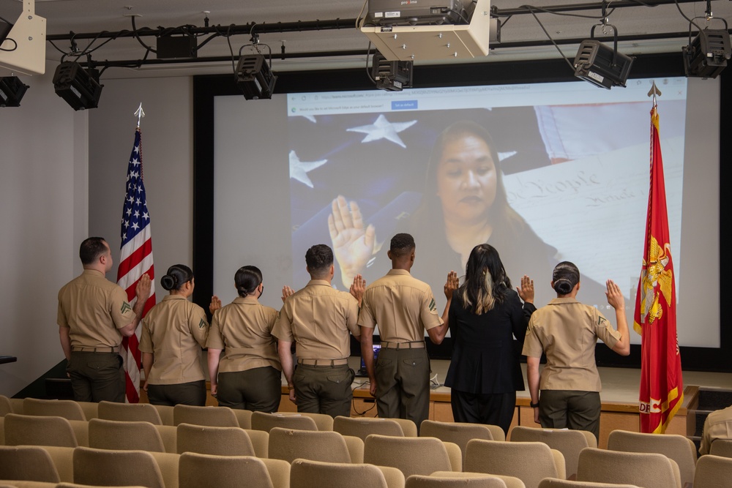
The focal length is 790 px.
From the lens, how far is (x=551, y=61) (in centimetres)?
818

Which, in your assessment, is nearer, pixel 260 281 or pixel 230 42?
pixel 260 281

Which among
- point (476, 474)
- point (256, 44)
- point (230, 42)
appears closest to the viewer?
point (476, 474)

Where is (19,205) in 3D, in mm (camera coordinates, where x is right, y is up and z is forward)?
(-3476, 389, 7902)

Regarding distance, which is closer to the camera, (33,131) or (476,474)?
(476,474)

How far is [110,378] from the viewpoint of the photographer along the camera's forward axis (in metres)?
5.91

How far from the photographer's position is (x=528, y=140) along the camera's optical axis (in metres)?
8.28

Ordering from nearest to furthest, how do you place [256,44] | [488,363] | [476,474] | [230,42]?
1. [476,474]
2. [488,363]
3. [256,44]
4. [230,42]

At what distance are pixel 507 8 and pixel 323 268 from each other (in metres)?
3.29

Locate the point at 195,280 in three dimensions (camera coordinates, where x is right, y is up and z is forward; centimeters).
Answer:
(-200, -43, 926)

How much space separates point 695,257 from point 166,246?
5.88 m

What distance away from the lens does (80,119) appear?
28.9 feet

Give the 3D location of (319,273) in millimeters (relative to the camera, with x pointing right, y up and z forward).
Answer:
(-310, -200, 5250)

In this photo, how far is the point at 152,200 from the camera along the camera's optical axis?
31.0 feet

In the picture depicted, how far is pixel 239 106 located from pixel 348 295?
4.55 meters

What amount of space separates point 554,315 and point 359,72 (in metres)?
4.70

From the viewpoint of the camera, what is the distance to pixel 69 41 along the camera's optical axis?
8062mm

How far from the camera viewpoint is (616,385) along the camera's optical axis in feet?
23.2

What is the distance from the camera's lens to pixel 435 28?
3.69 meters

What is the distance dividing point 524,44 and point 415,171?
1912 millimetres

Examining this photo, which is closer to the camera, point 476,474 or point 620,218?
point 476,474

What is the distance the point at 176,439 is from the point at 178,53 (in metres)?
4.28

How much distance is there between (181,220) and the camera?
30.8 feet
